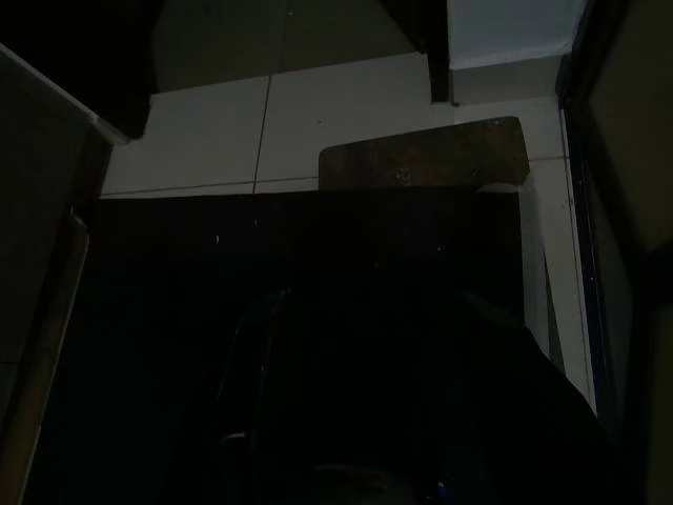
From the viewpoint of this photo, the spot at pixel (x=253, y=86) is 1033 mm away.
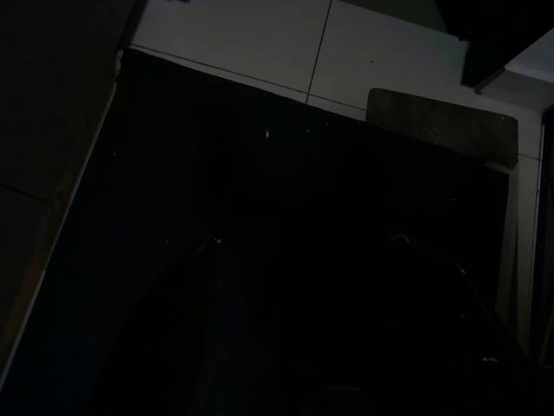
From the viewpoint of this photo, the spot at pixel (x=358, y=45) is 890 mm away.
